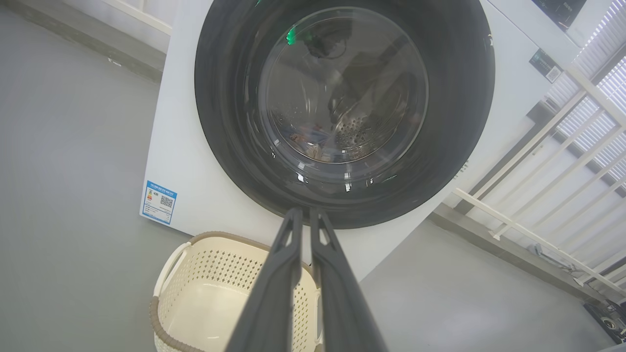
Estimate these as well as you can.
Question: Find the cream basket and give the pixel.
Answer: (214, 274)

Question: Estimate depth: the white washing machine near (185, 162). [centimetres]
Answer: Estimated at 47.5 cm.

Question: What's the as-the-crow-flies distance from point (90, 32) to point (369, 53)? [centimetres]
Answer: Roughly 136.1 cm.

